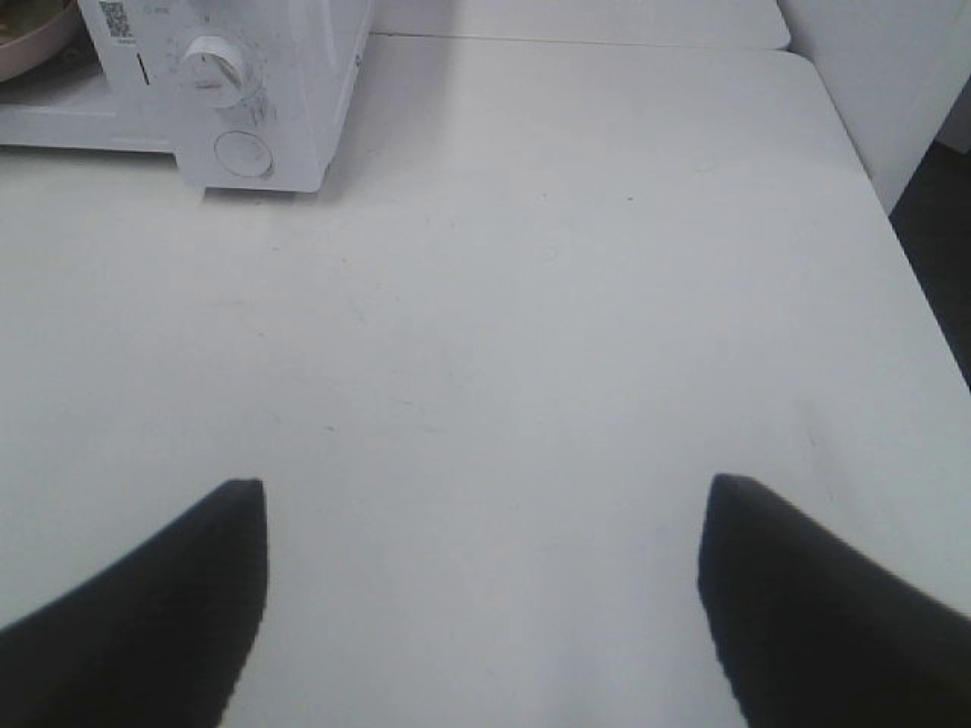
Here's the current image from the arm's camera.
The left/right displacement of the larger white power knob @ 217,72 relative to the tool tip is 14.4 centimeters left.
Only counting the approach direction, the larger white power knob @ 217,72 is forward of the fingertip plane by 35.8 centimeters.
